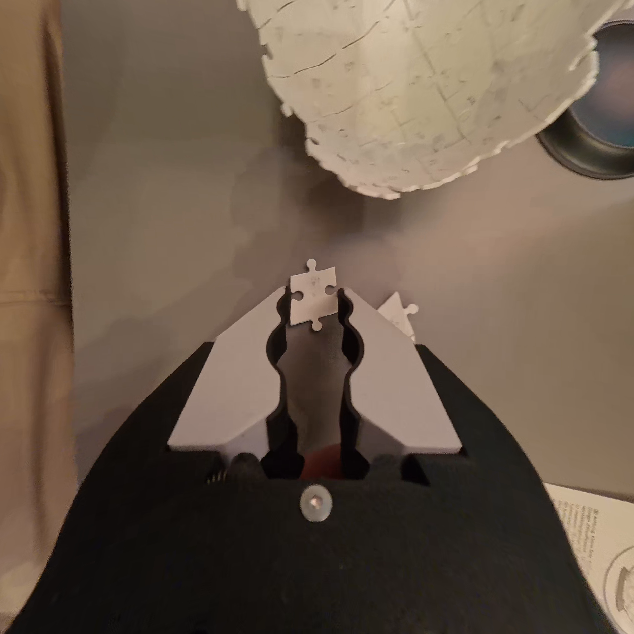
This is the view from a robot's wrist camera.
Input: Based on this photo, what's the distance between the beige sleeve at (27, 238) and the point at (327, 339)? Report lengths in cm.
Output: 19.5 cm
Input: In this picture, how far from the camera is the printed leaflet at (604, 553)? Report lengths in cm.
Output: 14.8 cm
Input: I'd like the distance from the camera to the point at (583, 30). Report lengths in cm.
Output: 10.0 cm
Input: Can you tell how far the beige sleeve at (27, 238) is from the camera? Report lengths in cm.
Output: 16.6 cm
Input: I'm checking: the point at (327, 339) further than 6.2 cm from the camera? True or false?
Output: true
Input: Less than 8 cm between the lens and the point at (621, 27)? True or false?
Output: false
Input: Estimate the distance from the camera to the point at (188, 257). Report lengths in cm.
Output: 15.6 cm
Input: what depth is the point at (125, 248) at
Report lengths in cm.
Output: 15.5 cm
